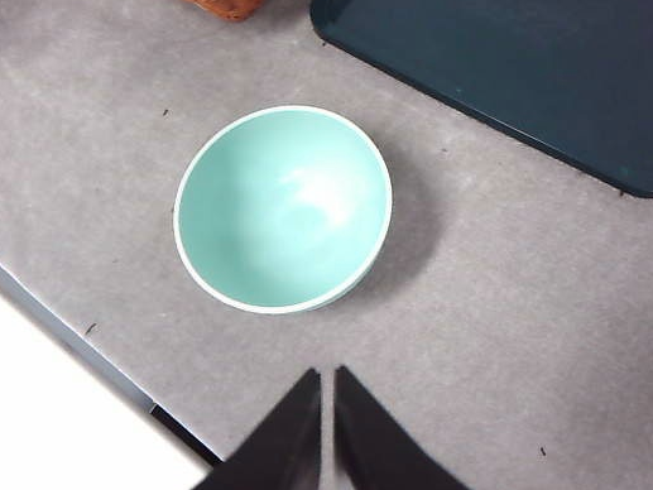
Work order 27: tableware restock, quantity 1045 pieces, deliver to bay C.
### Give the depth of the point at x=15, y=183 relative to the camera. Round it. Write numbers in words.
forty-one centimetres

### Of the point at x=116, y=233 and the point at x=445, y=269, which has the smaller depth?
the point at x=445, y=269

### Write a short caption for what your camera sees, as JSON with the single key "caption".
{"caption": "An empty mint-green bowl on a grey surface, with a dark tray nearby"}

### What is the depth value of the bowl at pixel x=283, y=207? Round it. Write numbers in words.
thirty-six centimetres

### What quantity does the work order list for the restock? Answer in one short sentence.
The work order lists 1045 pieces.

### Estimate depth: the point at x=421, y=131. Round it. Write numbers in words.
thirty-seven centimetres

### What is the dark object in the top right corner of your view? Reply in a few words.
A dark blue tray

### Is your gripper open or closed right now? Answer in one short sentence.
The gripper looks closed or almost closed, with only a narrow gap between its fingers.

